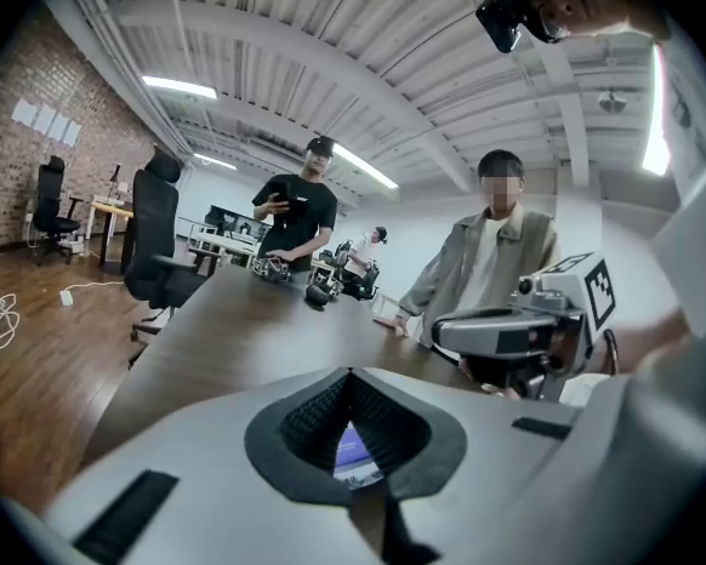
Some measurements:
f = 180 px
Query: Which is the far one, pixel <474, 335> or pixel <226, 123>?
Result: pixel <226, 123>
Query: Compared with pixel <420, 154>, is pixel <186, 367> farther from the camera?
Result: No.
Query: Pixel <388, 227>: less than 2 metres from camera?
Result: No.
